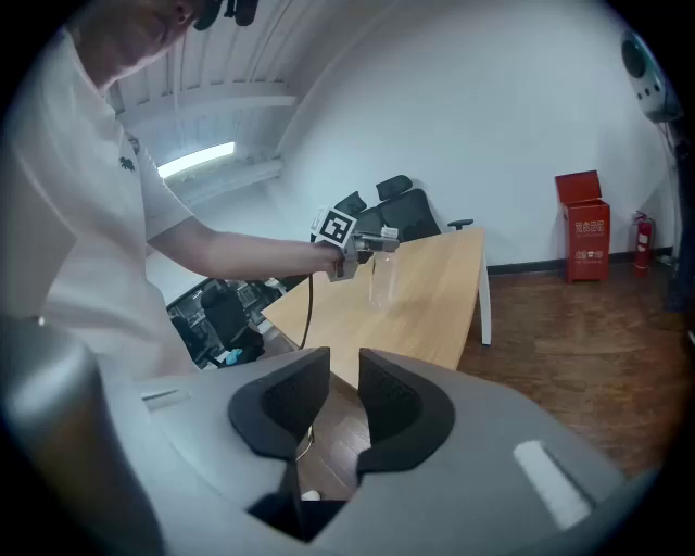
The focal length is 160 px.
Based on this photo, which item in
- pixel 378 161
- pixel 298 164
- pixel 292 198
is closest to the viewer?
pixel 378 161

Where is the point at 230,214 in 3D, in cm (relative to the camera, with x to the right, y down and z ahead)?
(-150.3, -79.2, 177.1)

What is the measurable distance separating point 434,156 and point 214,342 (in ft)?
11.238

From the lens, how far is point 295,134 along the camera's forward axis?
4.411 feet

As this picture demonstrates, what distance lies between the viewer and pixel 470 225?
96.1 cm

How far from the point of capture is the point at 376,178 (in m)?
1.196

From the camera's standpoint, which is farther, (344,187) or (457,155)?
(344,187)

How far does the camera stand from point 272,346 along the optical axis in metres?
1.733

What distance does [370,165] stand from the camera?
3.794 ft

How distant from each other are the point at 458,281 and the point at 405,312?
12.8 centimetres

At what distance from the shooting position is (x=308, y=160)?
4.781 ft

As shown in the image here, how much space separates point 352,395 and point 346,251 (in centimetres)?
78.9

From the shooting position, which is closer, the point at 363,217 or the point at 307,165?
the point at 363,217

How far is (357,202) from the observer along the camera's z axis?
0.965m

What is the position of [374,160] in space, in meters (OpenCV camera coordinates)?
(0.201, -0.901, 1.113)

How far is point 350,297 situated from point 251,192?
7.483ft

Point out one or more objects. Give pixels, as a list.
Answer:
- bottle (382, 273)
- red box (584, 224)

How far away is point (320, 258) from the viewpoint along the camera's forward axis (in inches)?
12.26
